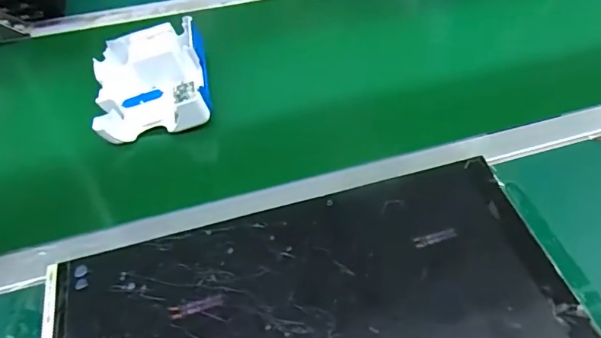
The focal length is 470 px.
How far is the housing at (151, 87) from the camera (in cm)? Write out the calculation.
Endpoints: (184, 16), (184, 131)
Actual size ≈ 15.5 cm
Size in the image = 131 − 16 = 115 px
Distance from the camera = focal length × actual size ÷ size in the image = 470 × 15.5 ÷ 115 = 63.3 cm
